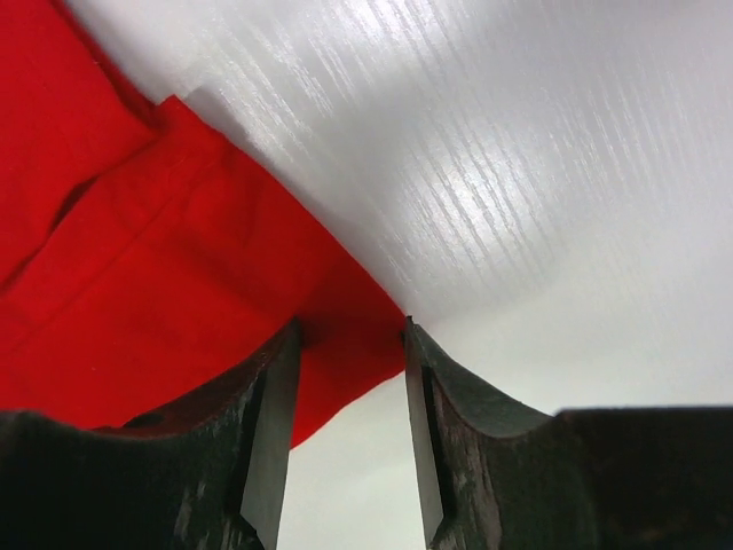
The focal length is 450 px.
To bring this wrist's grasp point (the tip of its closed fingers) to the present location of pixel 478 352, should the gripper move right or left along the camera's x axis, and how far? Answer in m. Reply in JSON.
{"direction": "right", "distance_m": 0.045}

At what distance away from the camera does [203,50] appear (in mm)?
120

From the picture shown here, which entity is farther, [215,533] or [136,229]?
[136,229]

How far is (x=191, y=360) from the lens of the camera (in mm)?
156

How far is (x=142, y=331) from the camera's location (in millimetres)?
151

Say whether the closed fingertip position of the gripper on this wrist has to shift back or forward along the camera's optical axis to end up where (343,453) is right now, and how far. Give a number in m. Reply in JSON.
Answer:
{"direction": "forward", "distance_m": 0.025}

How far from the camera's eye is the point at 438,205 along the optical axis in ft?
0.462

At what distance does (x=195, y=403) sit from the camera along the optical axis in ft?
0.275

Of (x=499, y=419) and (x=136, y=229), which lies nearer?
(x=499, y=419)

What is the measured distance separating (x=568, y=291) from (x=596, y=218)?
0.026m

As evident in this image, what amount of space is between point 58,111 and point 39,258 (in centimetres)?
4.7

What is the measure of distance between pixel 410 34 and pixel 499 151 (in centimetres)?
4.2

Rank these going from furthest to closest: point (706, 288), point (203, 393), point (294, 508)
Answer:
point (294, 508) > point (706, 288) > point (203, 393)

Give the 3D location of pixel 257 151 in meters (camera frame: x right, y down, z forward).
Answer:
(-0.033, -0.037, 0.131)

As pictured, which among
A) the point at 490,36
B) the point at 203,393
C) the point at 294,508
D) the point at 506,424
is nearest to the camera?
the point at 506,424

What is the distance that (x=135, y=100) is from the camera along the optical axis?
4.71 inches

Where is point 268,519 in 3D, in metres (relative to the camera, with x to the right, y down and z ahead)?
(-0.023, 0.055, 0.102)

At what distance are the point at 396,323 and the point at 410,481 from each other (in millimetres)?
74

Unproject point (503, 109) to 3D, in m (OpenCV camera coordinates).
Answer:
(0.039, -0.049, 0.131)

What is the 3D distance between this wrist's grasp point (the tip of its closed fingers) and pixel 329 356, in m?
0.013

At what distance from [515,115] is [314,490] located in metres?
0.157

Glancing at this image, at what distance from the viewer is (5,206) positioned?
0.130 metres

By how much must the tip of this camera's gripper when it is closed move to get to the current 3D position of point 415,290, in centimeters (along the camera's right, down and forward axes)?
(2.1, -1.5, 0.2)

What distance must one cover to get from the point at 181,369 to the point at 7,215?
2.76 inches

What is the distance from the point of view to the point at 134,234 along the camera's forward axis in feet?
0.443

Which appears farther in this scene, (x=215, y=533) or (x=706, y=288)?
(x=706, y=288)

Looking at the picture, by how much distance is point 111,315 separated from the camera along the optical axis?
5.83 inches
